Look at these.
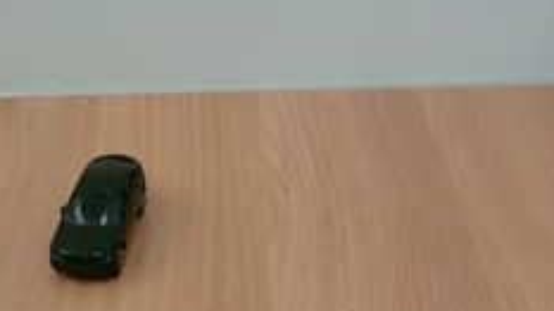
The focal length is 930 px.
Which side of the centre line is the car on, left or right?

Left

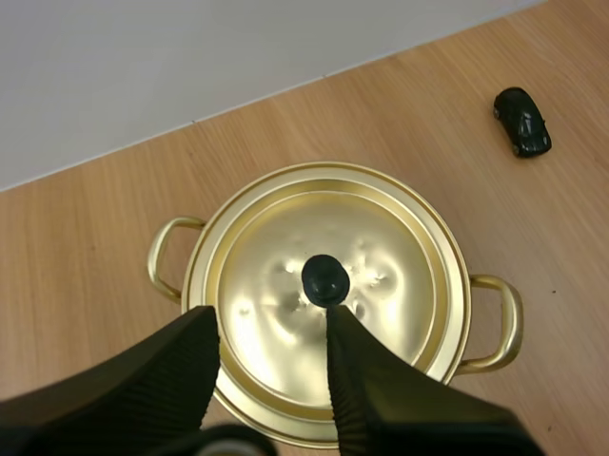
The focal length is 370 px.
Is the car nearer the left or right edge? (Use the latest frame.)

Right

